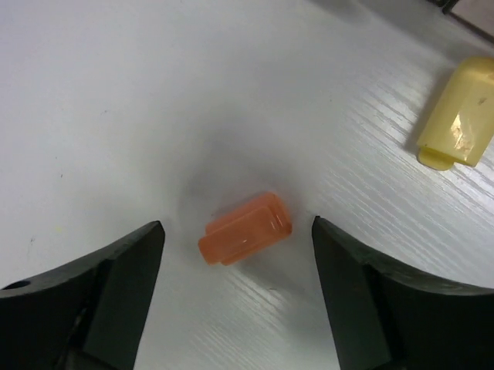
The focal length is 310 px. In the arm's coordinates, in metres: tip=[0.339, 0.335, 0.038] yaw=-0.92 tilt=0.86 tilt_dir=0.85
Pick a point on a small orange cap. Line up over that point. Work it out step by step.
Small orange cap: at (246, 229)
Going straight down, the gripper lands at: (238, 225)
Offset right in the picture ≈ 0.004 m
Offset up in the picture ≈ -0.002 m
Picture right, in the arm's axes = (cos(yaw), sin(yaw)) = (cos(-0.92), sin(-0.92)) = (0.606, -0.796)
Picture up, in the arm's axes = (-sin(yaw), cos(yaw)) = (0.796, 0.606)
Move = offset right · picture right + offset up · picture up = 0.004 · (0.606, -0.796) + (-0.002) · (0.796, 0.606) = (0.001, -0.004) m
Target = tip + move = (0.339, 0.335) + (0.001, -0.004) = (0.340, 0.331) m
Length of the move = √(0.001² + (-0.004)²) = 0.004 m
Lined up already (within 0.02 m)? 0.004 < 0.02, so yes
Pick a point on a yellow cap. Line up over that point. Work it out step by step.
Yellow cap: at (457, 123)
Going straight down, the gripper lands at: (238, 225)
Offset right in the picture ≈ 0.092 m
Offset up in the picture ≈ 0.045 m
Picture right, in the arm's axes = (cos(yaw), sin(yaw)) = (cos(-0.92), sin(-0.92)) = (0.606, -0.796)
Picture up, in the arm's axes = (-sin(yaw), cos(yaw)) = (0.796, 0.606)
Move = offset right · picture right + offset up · picture up = 0.092 · (0.606, -0.796) + 0.045 · (0.796, 0.606) = (0.092, -0.046) m
Target = tip + move = (0.339, 0.335) + (0.092, -0.046) = (0.431, 0.289) m
Length of the move = √(0.092² + (-0.046)²) = 0.103 m
Lined up already (within 0.02 m)? 0.103 ≥ 0.02, so no
